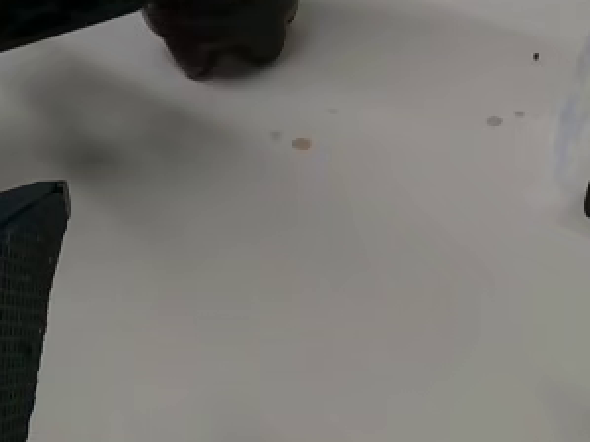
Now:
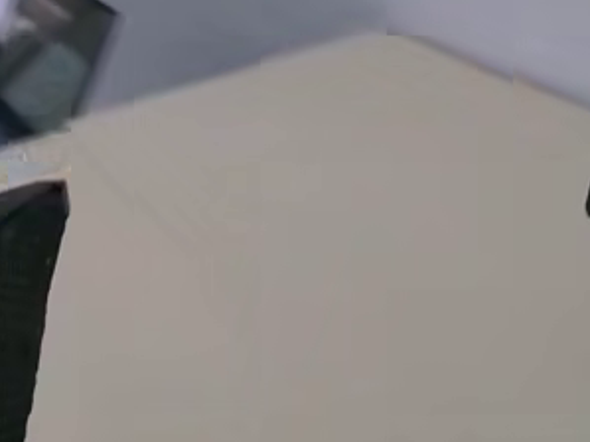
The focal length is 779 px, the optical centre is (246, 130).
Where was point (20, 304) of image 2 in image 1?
on the gripper
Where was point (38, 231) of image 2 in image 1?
on the gripper
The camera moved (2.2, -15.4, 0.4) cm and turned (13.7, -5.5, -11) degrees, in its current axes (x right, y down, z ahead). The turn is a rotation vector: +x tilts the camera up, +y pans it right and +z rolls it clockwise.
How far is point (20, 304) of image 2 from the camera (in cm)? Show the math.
In image 1: it moves with the camera, so can't triangulate
Estimated depth ≈ 8.4 cm
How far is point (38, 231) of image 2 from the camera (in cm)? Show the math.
In image 1: it moves with the camera, so can't triangulate
Estimated depth ≈ 9.2 cm
